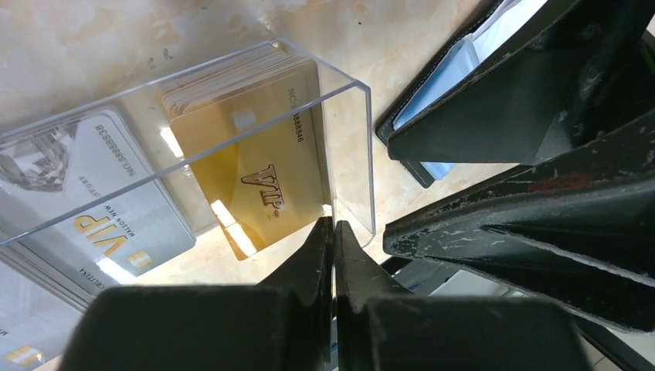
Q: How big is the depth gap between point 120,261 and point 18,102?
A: I'd say 0.052 meters.
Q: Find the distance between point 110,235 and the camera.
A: About 0.156 meters from the camera.
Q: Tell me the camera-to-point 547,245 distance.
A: It's 0.092 meters away.
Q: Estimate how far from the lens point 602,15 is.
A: It's 0.099 meters away.
